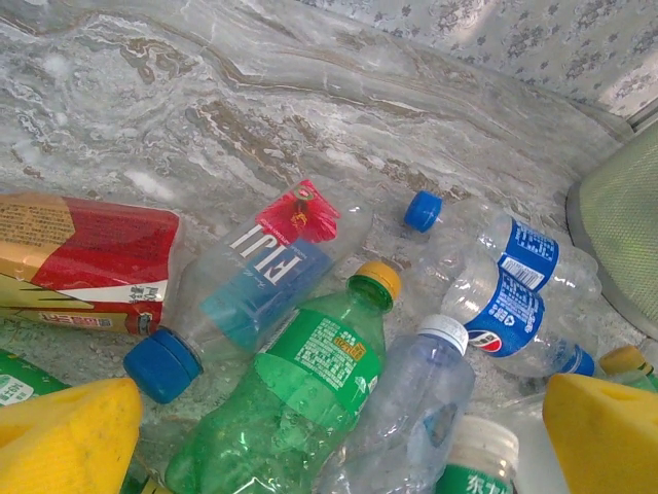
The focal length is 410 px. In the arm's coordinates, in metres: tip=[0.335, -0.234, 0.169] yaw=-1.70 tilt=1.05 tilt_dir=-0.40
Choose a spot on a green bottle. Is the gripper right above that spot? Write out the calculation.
Green bottle: at (298, 401)
Where the gripper would land: (240, 441)
Offset right in the image: about 0.022 m
Offset up in the image: about 0.017 m
Image right, in the arm's axes = (cos(yaw), sin(yaw)) = (cos(-1.70), sin(-1.70)) = (-0.129, -0.992)
Image up, in the arm's axes = (-sin(yaw), cos(yaw)) = (0.992, -0.129)
Move = offset right * image right + offset up * image up = 0.022 * (-0.129, -0.992) + 0.017 * (0.992, -0.129) = (0.014, -0.024) m
Target = tip + move = (0.335, -0.234) + (0.014, -0.024) = (0.349, -0.258) m
Distance to move = sqrt(0.014^2 + (-0.024)^2) = 0.028 m
Lined up (within 0.02 m)? 0.028 >= 0.02, so no
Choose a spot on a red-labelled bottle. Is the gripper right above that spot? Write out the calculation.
Red-labelled bottle: at (82, 257)
Where the gripper would land: (240, 441)
Offset right in the image: about -0.079 m
Offset up in the image: about 0.067 m
Image right, in the arm's axes = (cos(yaw), sin(yaw)) = (cos(-1.70), sin(-1.70)) = (-0.129, -0.992)
Image up, in the arm's axes = (-sin(yaw), cos(yaw)) = (0.992, -0.129)
Move = offset right * image right + offset up * image up = -0.079 * (-0.129, -0.992) + 0.067 * (0.992, -0.129) = (0.077, 0.070) m
Target = tip + move = (0.335, -0.234) + (0.077, 0.070) = (0.412, -0.164) m
Distance to move = sqrt(0.077^2 + 0.070^2) = 0.104 m
Lined up (within 0.02 m)? 0.104 >= 0.02, so no
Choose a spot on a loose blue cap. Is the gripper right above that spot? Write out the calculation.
Loose blue cap: at (422, 210)
Where the gripper would land: (240, 441)
Offset right in the image: about 0.119 m
Offset up in the image: about 0.164 m
Image right, in the arm's axes = (cos(yaw), sin(yaw)) = (cos(-1.70), sin(-1.70)) = (-0.129, -0.992)
Image up, in the arm's axes = (-sin(yaw), cos(yaw)) = (0.992, -0.129)
Move = offset right * image right + offset up * image up = 0.119 * (-0.129, -0.992) + 0.164 * (0.992, -0.129) = (0.147, -0.139) m
Target = tip + move = (0.335, -0.234) + (0.147, -0.139) = (0.482, -0.373) m
Distance to move = sqrt(0.147^2 + (-0.139)^2) = 0.202 m
Lined up (within 0.02 m)? 0.202 >= 0.02, so no
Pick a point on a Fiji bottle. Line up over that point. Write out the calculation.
Fiji bottle: at (257, 278)
Where the gripper would land: (240, 441)
Offset right in the image: about -0.003 m
Offset up in the image: about 0.074 m
Image right, in the arm's axes = (cos(yaw), sin(yaw)) = (cos(-1.70), sin(-1.70)) = (-0.129, -0.992)
Image up, in the arm's axes = (-sin(yaw), cos(yaw)) = (0.992, -0.129)
Move = offset right * image right + offset up * image up = -0.003 * (-0.129, -0.992) + 0.074 * (0.992, -0.129) = (0.074, -0.007) m
Target = tip + move = (0.335, -0.234) + (0.074, -0.007) = (0.409, -0.241) m
Distance to move = sqrt(0.074^2 + (-0.007)^2) = 0.074 m
Already lined up (within 0.02 m)? 0.074 >= 0.02, so no
